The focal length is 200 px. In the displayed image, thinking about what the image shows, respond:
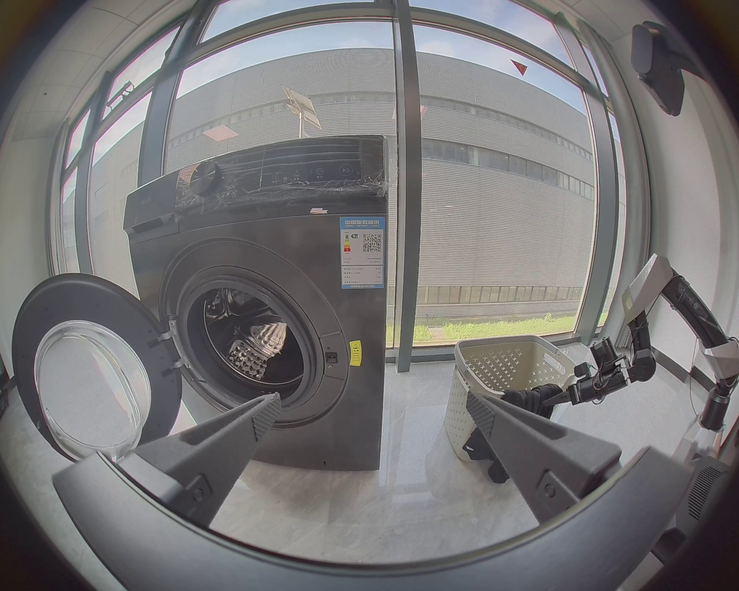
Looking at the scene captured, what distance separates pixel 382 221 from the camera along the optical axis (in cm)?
28.6

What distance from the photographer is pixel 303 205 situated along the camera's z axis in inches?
10.67

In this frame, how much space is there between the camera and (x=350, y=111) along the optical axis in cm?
72.4

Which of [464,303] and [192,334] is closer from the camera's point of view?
[192,334]

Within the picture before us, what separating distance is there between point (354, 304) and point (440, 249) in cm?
76.8

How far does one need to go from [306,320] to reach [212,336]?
1.088ft

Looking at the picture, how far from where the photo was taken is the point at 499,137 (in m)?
0.73

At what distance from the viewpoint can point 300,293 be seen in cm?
32.4

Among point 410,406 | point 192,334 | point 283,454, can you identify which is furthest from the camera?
point 410,406

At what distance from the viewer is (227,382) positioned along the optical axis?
0.42 metres

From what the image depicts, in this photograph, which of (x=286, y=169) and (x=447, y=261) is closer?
(x=286, y=169)

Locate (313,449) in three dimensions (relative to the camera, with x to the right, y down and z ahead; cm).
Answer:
(-15.4, 42.7, 45.5)

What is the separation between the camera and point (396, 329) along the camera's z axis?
1002mm

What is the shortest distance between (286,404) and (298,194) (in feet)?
1.41

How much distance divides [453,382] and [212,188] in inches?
31.71

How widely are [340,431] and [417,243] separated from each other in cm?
71.8

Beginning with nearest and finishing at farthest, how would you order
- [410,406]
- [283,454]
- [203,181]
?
[203,181] → [283,454] → [410,406]

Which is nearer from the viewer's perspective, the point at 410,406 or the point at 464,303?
the point at 410,406

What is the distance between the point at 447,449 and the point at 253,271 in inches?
31.36

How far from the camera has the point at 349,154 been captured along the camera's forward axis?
0.828 feet

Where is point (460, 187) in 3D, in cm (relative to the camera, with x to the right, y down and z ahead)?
(43.7, -51.6, 84.1)

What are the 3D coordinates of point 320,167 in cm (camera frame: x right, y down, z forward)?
(-7.1, -18.4, 25.4)

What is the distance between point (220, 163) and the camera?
0.807 ft
